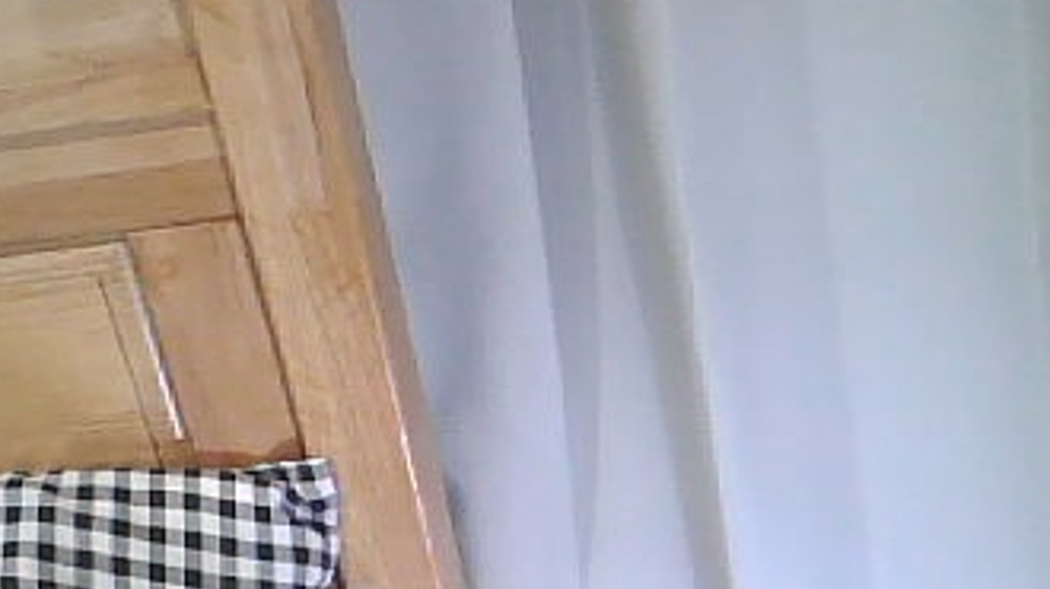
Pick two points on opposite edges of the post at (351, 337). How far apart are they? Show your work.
Real size ≈ 7.1 cm
Endpoints: (278, 355), (402, 326)
Size in pixels = √((402 − 278)² + (355 − 326)²) = 127 px
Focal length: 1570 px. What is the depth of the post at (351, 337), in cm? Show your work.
Depth = focal length × real size ÷ size in pixels = 1570 × 7.1 ÷ 127 = 87.8 cm
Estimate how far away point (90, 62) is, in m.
0.81
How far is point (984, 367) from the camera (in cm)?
96.8
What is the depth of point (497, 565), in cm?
103.5
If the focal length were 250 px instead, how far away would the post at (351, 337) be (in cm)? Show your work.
Depth = focal length × real size ÷ size in pixels = 250 × 7.1 ÷ 127 = 14.0 cm
